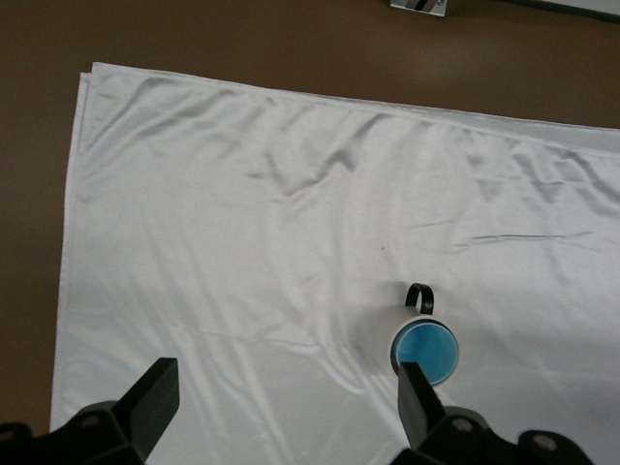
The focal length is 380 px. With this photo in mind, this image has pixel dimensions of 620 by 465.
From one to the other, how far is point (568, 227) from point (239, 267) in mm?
486

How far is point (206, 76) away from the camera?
20.20 inches

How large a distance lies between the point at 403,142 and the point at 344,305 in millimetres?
246

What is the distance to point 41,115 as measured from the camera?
49.9 centimetres

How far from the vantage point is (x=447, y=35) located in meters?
0.536

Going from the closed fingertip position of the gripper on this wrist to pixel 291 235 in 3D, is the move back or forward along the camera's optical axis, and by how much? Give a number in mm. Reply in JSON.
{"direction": "forward", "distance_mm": 362}

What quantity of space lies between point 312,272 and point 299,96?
0.810 ft

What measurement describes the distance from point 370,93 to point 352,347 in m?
0.362

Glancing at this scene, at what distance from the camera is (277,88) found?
20.49 inches

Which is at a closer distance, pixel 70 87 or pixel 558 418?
pixel 70 87

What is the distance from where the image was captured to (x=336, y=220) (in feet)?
1.738

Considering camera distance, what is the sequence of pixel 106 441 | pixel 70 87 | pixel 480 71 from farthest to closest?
pixel 480 71, pixel 70 87, pixel 106 441

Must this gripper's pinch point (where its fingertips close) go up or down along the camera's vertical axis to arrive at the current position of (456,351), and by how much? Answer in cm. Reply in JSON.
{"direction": "down", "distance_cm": 7.9}

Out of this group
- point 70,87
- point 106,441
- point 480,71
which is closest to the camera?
point 106,441

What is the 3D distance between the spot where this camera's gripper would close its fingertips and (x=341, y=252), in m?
0.373

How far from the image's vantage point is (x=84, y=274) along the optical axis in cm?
50.8

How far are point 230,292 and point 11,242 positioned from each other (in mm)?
299

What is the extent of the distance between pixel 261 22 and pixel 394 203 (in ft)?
1.029

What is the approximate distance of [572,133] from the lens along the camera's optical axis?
1.808ft

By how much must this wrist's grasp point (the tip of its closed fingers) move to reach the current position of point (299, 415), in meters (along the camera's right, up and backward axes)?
(-0.008, -0.193, -0.369)

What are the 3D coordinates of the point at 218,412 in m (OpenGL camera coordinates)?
(-0.133, -0.247, -0.525)

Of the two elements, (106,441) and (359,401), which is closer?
(106,441)

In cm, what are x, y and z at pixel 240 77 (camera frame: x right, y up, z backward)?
(-10.0, 22.0, -51.7)

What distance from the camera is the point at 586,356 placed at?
0.562 meters

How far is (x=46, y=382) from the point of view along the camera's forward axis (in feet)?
1.664

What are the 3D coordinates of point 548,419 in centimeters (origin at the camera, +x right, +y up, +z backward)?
(35.5, -27.6, -56.0)

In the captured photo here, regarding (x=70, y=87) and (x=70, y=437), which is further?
(x=70, y=87)
